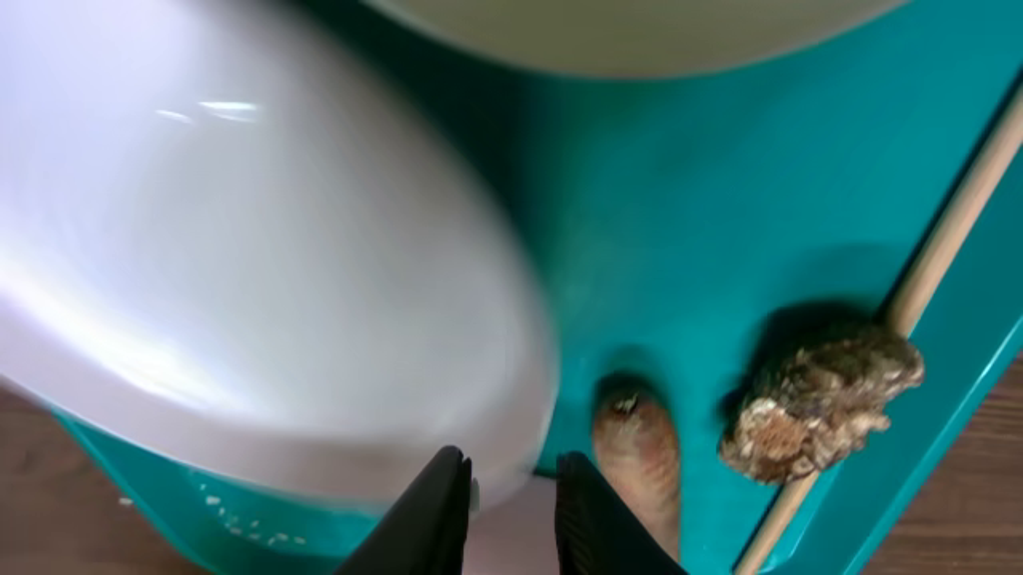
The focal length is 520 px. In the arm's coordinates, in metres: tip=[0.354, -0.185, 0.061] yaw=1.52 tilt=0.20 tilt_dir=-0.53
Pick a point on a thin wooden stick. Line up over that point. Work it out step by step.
Thin wooden stick: at (932, 262)
Going straight down, the gripper lands at: (531, 277)
Gap right in the picture ≈ 0.104 m
Gap up in the picture ≈ 0.012 m
Picture right, in the arm's axes = (cos(yaw), sin(yaw)) = (cos(1.52), sin(1.52)) = (0.051, 0.999)
Picture up, in the arm's axes = (-sin(yaw), cos(yaw)) = (-0.999, 0.051)
Move = gap right × picture right + gap up × picture up = 0.104 × (0.051, 0.999) + 0.012 × (-0.999, 0.051) = (-0.007, 0.105) m
Target = tip + move = (0.354, -0.185) + (-0.007, 0.105) = (0.347, -0.080) m
Length of the move = √((-0.007)² + 0.105²) = 0.105 m
Lined up before the move (within 0.02 m)? 0.105 ≥ 0.02, so no
